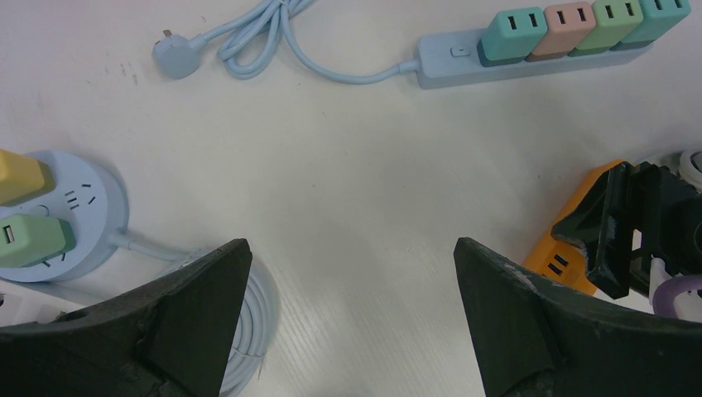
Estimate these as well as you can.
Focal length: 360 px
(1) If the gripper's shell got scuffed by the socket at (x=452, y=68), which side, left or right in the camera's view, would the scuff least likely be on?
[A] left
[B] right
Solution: A
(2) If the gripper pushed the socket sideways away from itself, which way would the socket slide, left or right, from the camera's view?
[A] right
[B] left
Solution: A
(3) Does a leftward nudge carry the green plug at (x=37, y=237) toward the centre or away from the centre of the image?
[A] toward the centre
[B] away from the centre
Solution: B
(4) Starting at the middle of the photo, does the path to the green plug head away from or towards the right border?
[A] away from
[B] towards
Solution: A
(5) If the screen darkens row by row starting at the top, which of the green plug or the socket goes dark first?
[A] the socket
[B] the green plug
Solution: A
